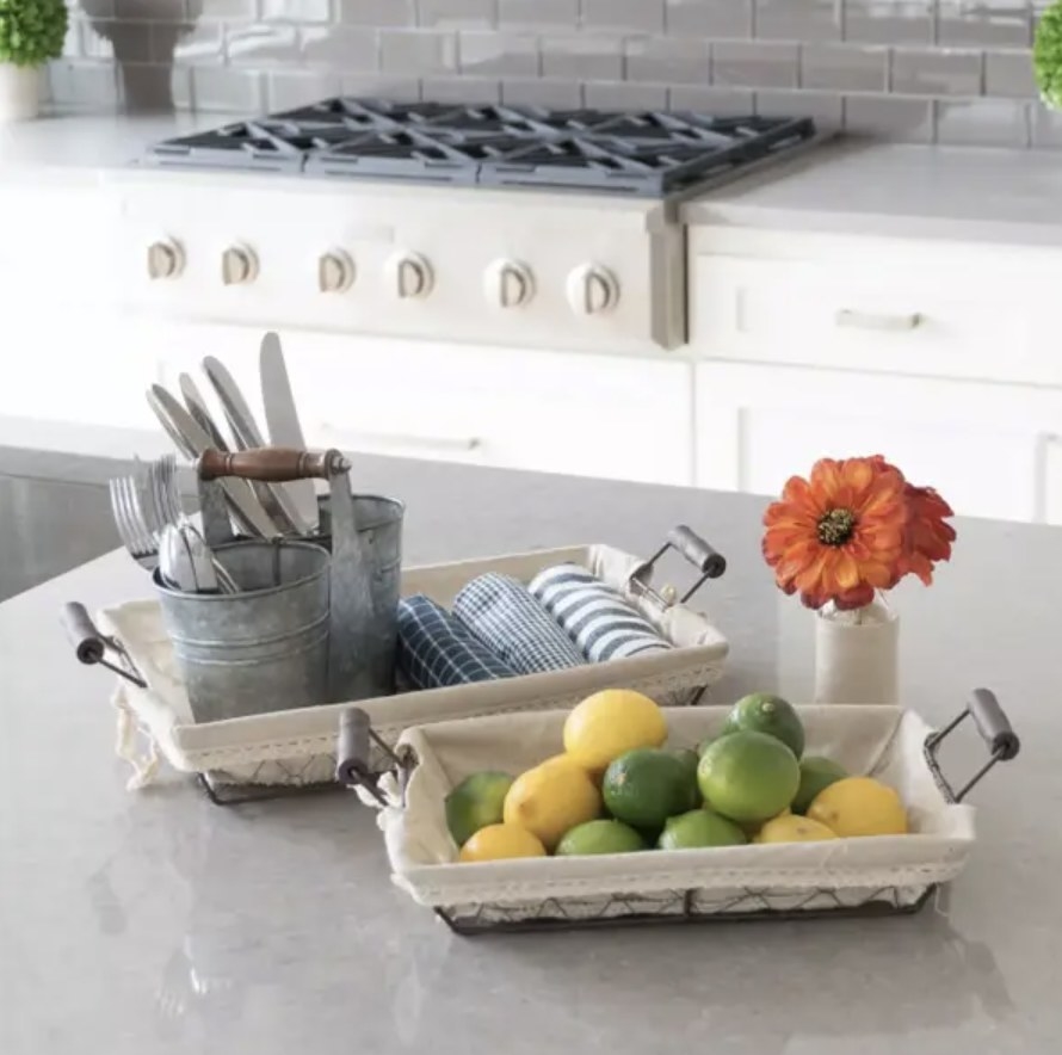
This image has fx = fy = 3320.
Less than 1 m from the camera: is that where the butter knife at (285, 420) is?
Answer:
no
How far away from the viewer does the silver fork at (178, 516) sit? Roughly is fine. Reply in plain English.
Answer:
2.2 m from the camera.
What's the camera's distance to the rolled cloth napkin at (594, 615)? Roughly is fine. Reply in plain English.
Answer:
Approximately 2.2 m.
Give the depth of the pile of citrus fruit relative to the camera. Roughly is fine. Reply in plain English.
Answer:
About 1.9 m from the camera.
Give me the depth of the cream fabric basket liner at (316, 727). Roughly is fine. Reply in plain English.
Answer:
Somewhere near 2.0 m.
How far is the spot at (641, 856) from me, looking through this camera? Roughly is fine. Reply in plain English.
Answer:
Its depth is about 1.9 m.
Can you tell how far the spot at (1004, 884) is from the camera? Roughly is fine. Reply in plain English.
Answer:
Close to 1.9 m.
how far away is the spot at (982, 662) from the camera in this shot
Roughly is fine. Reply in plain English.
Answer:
About 2.2 m from the camera.
